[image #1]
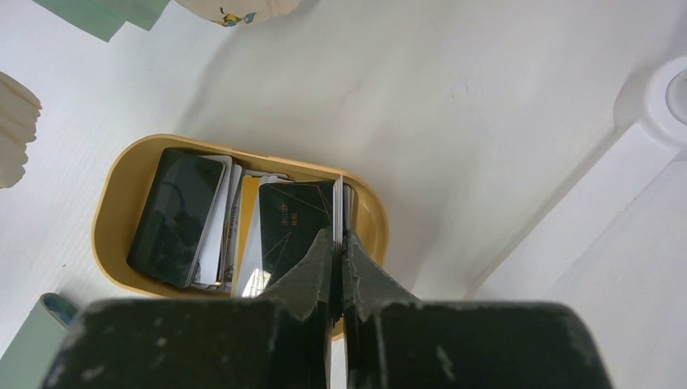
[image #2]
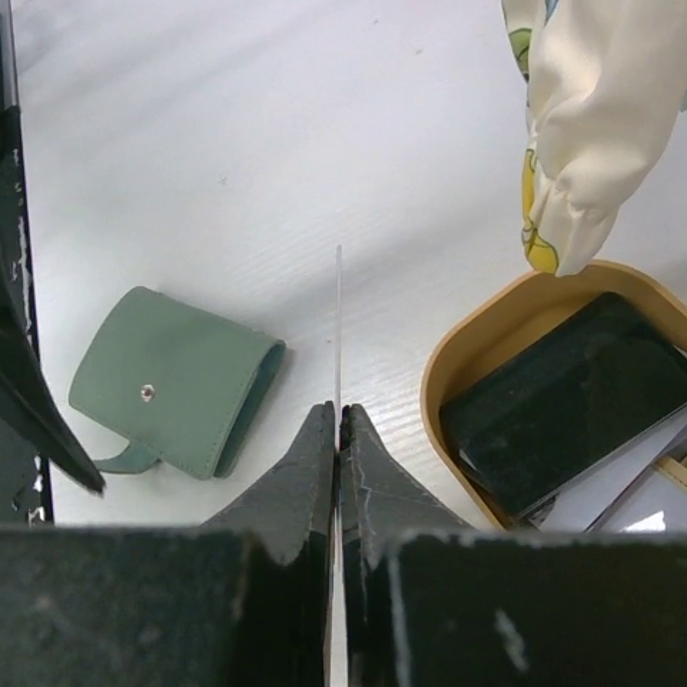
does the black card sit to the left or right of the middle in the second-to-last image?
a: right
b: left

b

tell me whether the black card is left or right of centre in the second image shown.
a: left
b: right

b

